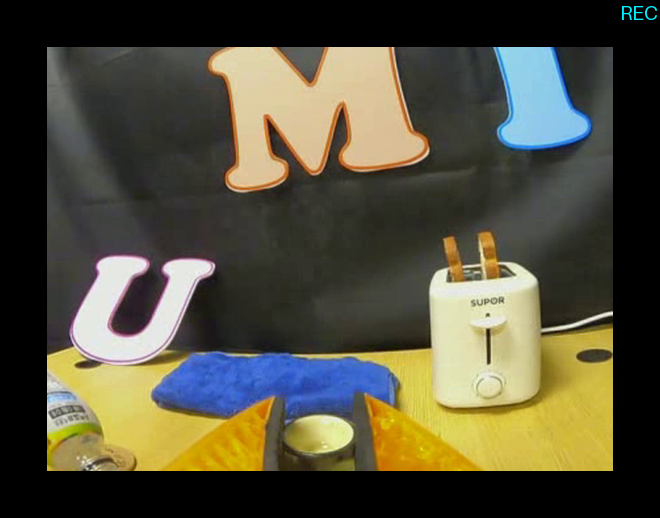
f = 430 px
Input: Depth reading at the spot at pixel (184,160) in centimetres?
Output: 80.2cm
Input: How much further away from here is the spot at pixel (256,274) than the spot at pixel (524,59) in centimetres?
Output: 20.7cm
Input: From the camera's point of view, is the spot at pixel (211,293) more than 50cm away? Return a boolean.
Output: true
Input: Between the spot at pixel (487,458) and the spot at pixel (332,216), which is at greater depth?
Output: the spot at pixel (332,216)
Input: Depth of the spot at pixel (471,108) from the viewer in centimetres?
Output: 63.6cm
